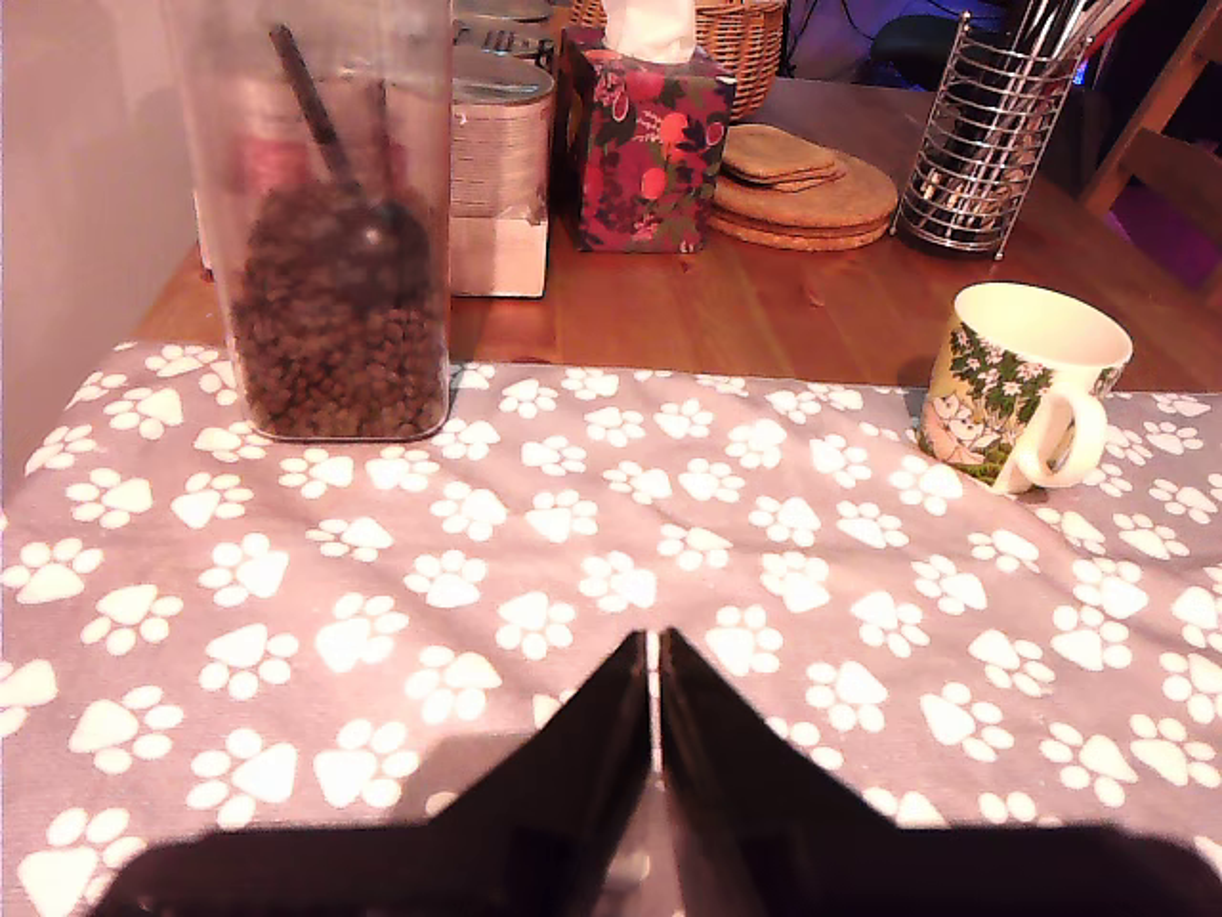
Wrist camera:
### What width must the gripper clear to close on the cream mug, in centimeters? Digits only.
8.2

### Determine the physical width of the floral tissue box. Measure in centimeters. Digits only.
10.6

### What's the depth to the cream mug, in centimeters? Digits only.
40.2

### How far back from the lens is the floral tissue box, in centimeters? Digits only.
57.5

